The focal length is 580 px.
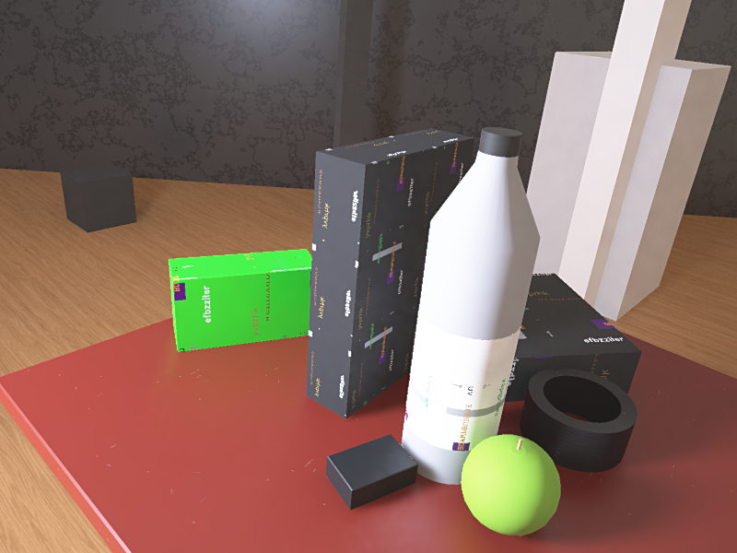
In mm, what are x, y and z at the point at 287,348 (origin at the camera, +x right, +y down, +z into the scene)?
(-99, 88, 709)

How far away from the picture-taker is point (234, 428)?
57.5cm

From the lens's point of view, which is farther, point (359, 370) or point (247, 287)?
point (247, 287)

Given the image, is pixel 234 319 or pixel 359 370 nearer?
pixel 359 370

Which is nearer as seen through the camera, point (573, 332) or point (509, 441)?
point (509, 441)

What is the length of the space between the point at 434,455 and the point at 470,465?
5.0 cm

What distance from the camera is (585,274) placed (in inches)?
99.65

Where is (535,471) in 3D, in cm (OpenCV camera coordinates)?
(13.1, 15.3, 45.5)

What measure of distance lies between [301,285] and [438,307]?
10.78 inches

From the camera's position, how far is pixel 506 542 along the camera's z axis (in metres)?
0.477

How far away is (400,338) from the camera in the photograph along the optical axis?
0.637m

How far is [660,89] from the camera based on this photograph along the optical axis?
7.486 feet

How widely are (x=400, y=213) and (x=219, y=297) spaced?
250mm

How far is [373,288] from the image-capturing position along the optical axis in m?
0.558

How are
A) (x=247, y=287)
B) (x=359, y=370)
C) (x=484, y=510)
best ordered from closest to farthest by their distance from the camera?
(x=484, y=510), (x=359, y=370), (x=247, y=287)

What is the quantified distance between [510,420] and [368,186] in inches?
11.90

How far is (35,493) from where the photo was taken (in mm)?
1535

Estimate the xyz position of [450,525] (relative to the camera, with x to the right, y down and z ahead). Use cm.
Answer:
(6.9, 20.9, 48.8)

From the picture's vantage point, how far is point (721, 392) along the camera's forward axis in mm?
699

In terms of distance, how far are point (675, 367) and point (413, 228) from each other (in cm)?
41.7

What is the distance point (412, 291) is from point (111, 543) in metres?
0.357

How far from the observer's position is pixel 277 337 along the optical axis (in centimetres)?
72.5

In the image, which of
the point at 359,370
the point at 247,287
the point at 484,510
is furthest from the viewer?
the point at 247,287
